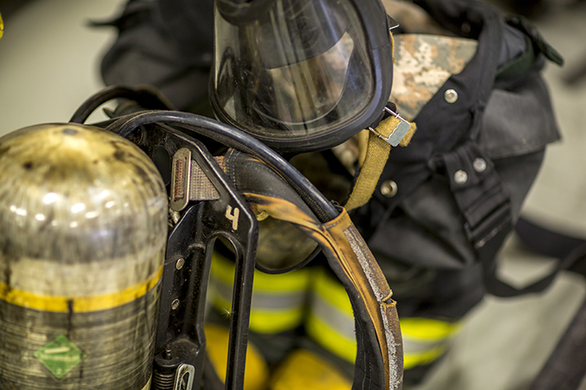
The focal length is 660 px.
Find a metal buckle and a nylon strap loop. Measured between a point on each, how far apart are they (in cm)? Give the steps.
Metal buckle: at (396, 131), depth ≈ 71.2 cm
Nylon strap loop: at (376, 161), depth ≈ 73.2 cm
Offset across the image ≈ 3.6 cm
Depth offset = 73.2 - 71.2 = 2.0 cm
Distance = √(offset across the image² + depth offset²) = √(3.6² + 2.0²) = 4.1 cm
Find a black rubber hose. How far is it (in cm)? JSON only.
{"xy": [240, 145], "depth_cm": 64.9}
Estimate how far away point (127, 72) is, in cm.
99.5
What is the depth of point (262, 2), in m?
0.64
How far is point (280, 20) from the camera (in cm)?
65.6
